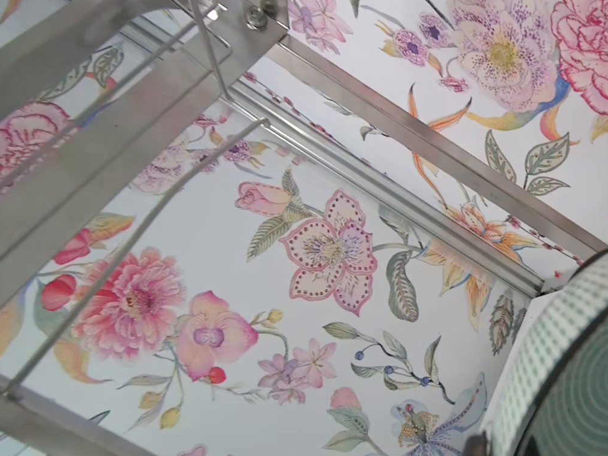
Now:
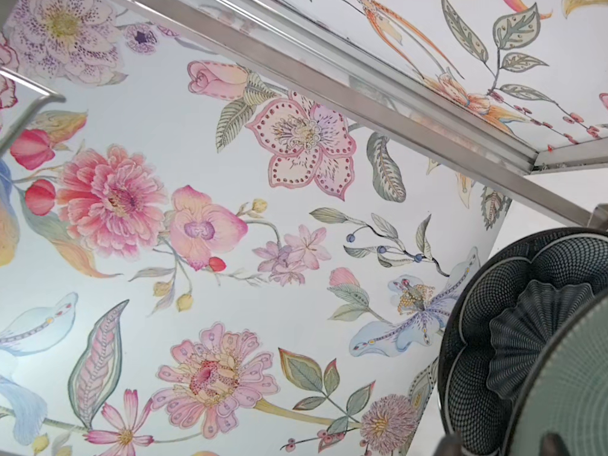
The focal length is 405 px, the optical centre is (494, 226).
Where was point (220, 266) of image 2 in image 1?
[220, 377]
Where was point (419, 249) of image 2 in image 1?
[427, 372]
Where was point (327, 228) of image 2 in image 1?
[337, 343]
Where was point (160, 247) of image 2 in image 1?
[163, 353]
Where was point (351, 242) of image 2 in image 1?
[359, 360]
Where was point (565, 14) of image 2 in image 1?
[591, 139]
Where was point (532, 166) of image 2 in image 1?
[538, 292]
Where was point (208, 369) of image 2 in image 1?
out of view
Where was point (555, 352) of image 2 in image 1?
moved
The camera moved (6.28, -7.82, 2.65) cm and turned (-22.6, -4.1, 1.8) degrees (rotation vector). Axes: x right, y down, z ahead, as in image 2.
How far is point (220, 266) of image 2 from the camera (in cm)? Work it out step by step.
In image 1: (220, 377)
Lens distortion: small, but non-square pixels can throw off triangulation
Depth by eye ≈ 56.2 cm
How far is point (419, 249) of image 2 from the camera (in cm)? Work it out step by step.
In image 1: (427, 372)
Lens distortion: small, but non-square pixels can throw off triangulation
Depth by eye ≈ 64.0 cm
